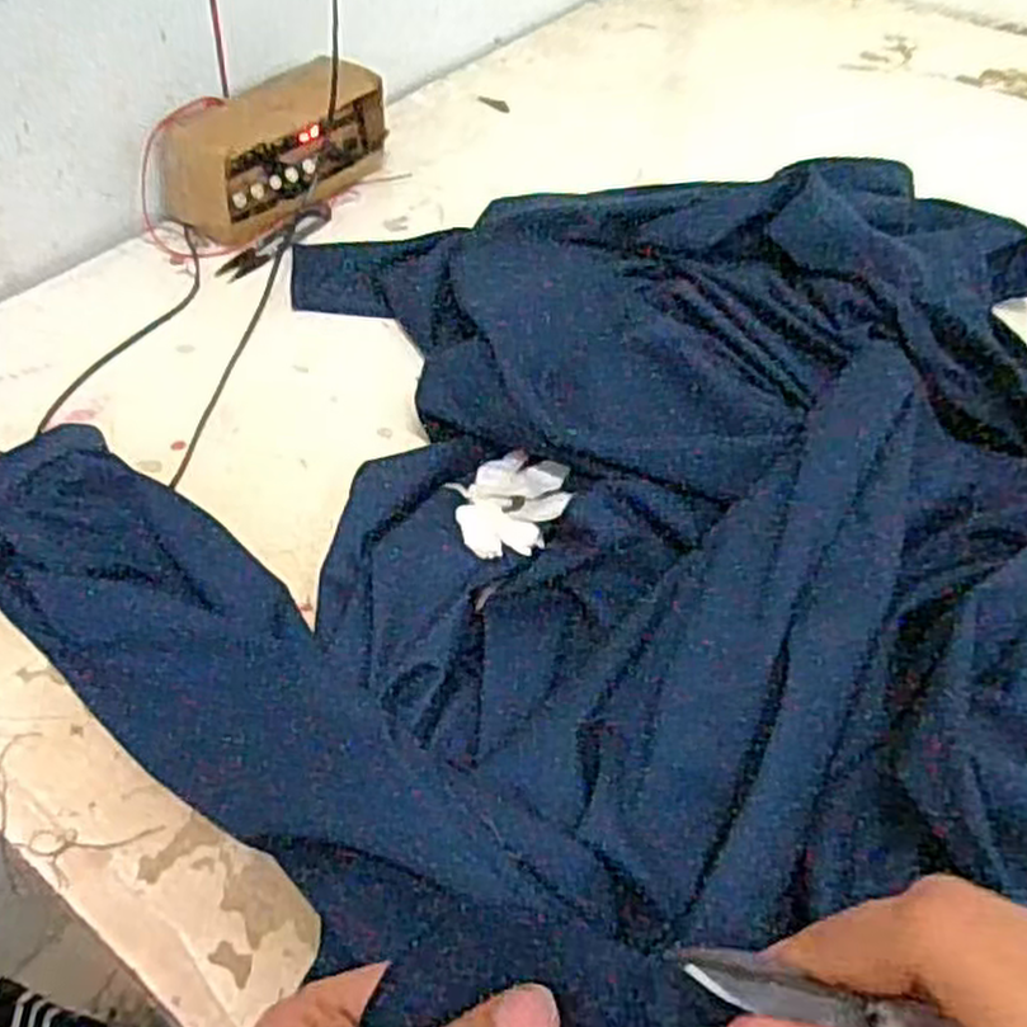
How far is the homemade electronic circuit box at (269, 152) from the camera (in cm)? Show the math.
Opposite edges: (158, 201), (384, 107)
True span ≈ 19.7 cm
Span in pixels = √((384 − 158)² + (201 − 107)²) = 245 px
Focal length ≈ 960 px
Depth = focal length × true span / span in pixels = 960 × 19.7 / 245 = 77.2 cm
